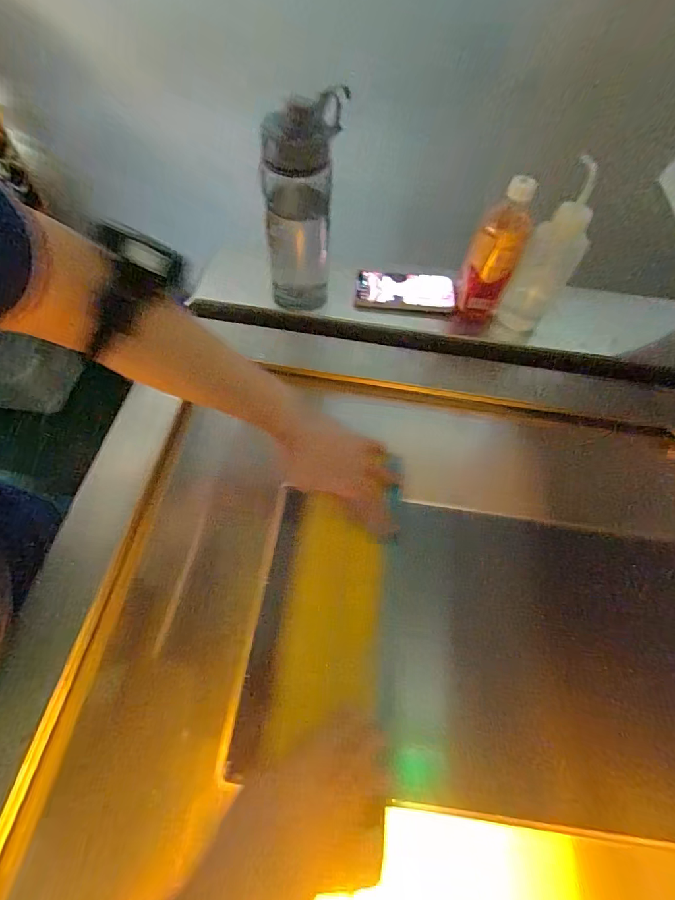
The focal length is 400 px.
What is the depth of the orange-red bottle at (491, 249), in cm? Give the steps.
Edge pixels: (527, 175), (464, 322)
True size across the line of sight ≈ 23.0 cm
Apparent size = √((527 − 464)² + (322 − 175)²) = 160 px
Distance from the camera = focal length × true size / apparent size = 400 × 23.0 / 160 = 57.5 cm
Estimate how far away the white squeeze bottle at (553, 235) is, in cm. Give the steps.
Edge pixels: (596, 163), (511, 333)
True size across the line of sight ≈ 26.3 cm
Apparent size = √((596 − 511)² + (333 − 163)²) = 190 px
Distance from the camera = focal length × true size / apparent size = 400 × 26.3 / 190 = 55.4 cm
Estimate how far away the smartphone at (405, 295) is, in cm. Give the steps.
Edge pixels: (354, 290), (456, 296)
True size across the line of sight ≈ 16.6 cm
Apparent size = √((456 − 354)² + (296 − 290)²) = 102 px
Distance from the camera = focal length × true size / apparent size = 400 × 16.6 / 102 = 65.1 cm
